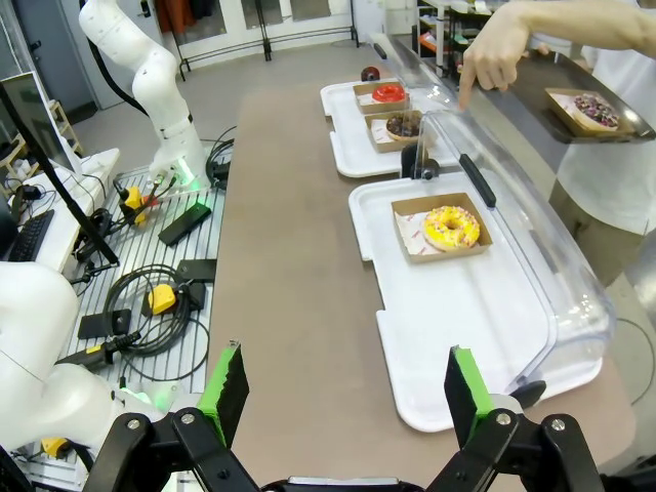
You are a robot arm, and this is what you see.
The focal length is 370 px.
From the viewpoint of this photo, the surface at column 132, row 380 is 65.2 cm away.
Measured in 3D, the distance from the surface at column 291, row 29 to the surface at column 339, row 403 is 431.2 cm.
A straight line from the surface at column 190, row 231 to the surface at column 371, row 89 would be 62.7 cm long.
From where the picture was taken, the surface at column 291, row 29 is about 372.0 cm away.
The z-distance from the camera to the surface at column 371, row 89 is 96.9 cm.
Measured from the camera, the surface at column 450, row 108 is 63.6 cm away.
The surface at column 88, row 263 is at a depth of 78.5 cm.
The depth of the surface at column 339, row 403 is 45.7 cm.
